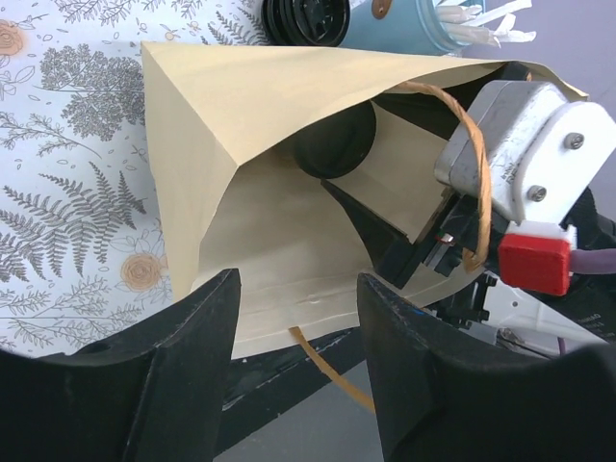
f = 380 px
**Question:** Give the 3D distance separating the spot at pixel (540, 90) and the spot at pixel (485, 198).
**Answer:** 0.039m

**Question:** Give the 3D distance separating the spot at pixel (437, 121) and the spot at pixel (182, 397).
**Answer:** 0.223m

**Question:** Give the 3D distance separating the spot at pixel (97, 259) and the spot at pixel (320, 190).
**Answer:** 0.231m

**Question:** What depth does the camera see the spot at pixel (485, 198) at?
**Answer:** 0.124m

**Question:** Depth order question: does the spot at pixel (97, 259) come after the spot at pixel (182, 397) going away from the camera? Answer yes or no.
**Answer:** yes

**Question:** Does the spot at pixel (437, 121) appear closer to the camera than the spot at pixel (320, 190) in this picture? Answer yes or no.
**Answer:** yes

